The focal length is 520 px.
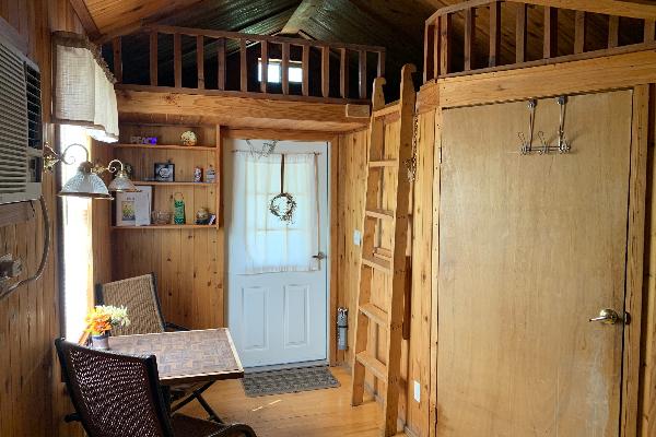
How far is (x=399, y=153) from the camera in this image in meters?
3.22

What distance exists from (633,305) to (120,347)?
245cm

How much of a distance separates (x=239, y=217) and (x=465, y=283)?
7.05 ft

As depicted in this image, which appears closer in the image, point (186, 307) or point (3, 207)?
point (3, 207)

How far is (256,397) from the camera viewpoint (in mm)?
3926

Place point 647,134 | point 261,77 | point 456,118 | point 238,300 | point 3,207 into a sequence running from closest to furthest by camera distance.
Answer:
point 3,207, point 647,134, point 456,118, point 261,77, point 238,300

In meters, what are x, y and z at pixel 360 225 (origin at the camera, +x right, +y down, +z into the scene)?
(0.26, 0.06, 4.21)

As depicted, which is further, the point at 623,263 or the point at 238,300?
the point at 238,300

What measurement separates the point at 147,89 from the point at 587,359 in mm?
3011

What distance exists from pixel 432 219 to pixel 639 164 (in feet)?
3.67

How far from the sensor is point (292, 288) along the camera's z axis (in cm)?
457

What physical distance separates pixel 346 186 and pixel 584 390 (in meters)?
2.57

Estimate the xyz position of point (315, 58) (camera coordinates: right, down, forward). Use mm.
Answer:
(-132, -1682, 5457)

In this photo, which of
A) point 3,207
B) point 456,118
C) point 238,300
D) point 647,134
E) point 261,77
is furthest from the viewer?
point 238,300

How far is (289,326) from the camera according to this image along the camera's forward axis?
458 cm

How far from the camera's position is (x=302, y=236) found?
4559 millimetres

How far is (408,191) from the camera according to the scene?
3270mm

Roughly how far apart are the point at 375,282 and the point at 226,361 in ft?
5.27

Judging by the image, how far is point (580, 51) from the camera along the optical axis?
2422 mm

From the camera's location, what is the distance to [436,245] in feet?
9.95

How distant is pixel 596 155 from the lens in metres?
2.39

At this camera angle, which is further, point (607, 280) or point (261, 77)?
point (261, 77)

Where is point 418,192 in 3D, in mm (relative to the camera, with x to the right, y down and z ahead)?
(565, -161, 3256)
